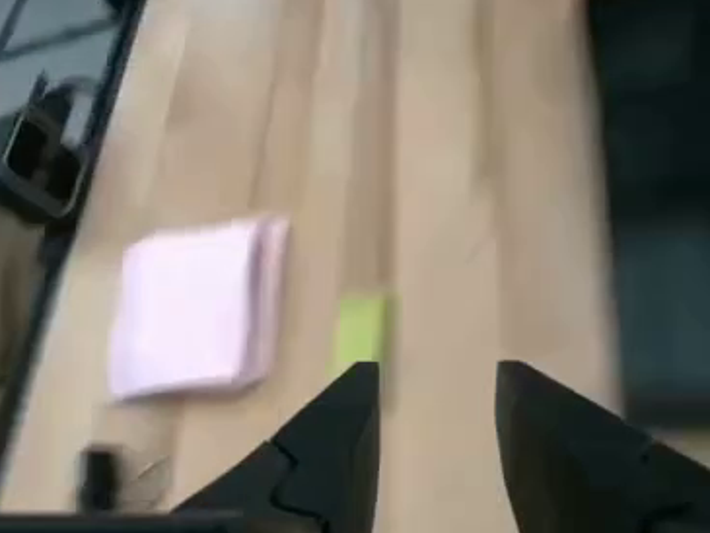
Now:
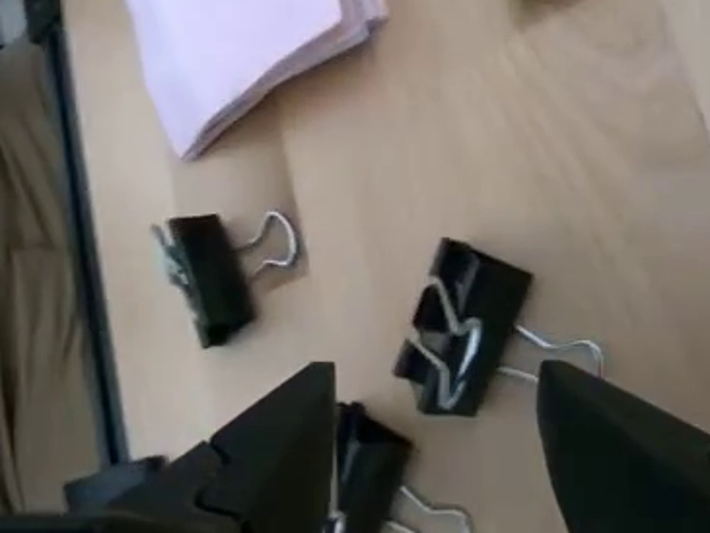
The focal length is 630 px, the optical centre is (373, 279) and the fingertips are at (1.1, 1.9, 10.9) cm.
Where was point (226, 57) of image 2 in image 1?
[166, 358]
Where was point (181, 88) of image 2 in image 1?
[131, 360]
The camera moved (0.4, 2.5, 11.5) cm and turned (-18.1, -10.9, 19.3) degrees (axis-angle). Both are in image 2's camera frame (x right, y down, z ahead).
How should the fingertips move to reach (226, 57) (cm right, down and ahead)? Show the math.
Match in image 1: (166, 358)
Lens distortion: small
Without the rotation = (166, 358) rotated by (18.1, 10.9, -19.3) degrees = (295, 203)
Shift in y = 203 − 57 = 146 px
Pixels from centre = 203 − 279 = -76 px
Depth = (focal length × move down − pixels from centre × move ahead) / shift = (630 × 2.5 − (-76) × 11.5) / 146 = (1575 − (-874)) / 146 = 2449 / 146 = 16.8 cm
Right of the camera = (x − centre x) × depth / focal length = (226 − 373) × 16.8 / 630 = -3.9 cm
Down from the camera = (y − centre y) × depth / focal length = (57 − 279) × 16.8 / 630 = -5.9 cm
Offset = (right, down, depth) − fingertips = (-3.9, -5.9, 16.8) − (1.1, 1.9, 10.9) = (-5.0, -7.8, 5.9) cm
Between the fingers? no
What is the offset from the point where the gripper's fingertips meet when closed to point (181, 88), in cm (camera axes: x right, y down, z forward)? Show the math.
Match in image 1: (131, 360)
Lens distortion: small
Without the rotation = (131, 360) rotated by (18.1, 10.9, -19.3) degrees = (266, 216)
Shift in y = 216 − 88 = 128 px
Pixels from centre = 216 − 279 = -63 px
Depth = (focal length × move down − pixels from centre × move ahead) / shift = (630 × 2.5 − (-63) × 11.5) / 128 = (1575 − (-724.5)) / 128 = 2299.5 / 128 = 18.0 cm
Right of the camera = (x − centre x) × depth / focal length = (181 − 373) × 18.0 / 630 = -5.5 cm
Down from the camera = (y − centre y) × depth / focal length = (88 − 279) × 18.0 / 630 = -5.5 cm
Offset = (right, down, depth) − fingertips = (-5.5, -5.5, 18.0) − (1.1, 1.9, 10.9) = (-6.6, -7.4, 7.1) cm
Between the fingers? no
